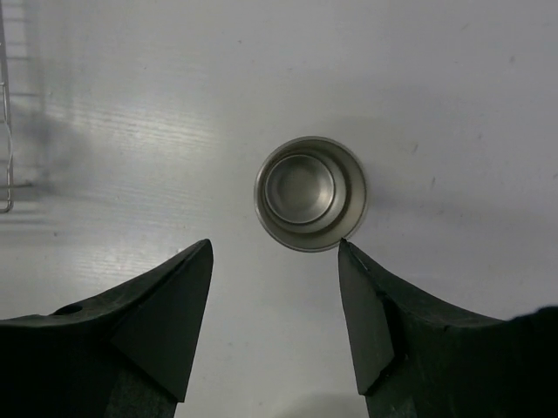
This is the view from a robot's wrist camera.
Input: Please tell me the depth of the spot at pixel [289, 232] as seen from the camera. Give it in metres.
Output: 0.279 m.
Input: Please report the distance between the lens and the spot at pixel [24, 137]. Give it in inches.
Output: 11.5 in.
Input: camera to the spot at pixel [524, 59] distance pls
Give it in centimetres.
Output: 31.3 cm.
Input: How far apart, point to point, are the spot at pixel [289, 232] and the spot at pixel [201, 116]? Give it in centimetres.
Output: 12.8 cm.
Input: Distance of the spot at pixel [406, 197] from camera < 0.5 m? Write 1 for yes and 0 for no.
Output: 1
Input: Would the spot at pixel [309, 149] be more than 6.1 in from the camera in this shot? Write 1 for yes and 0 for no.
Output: 1
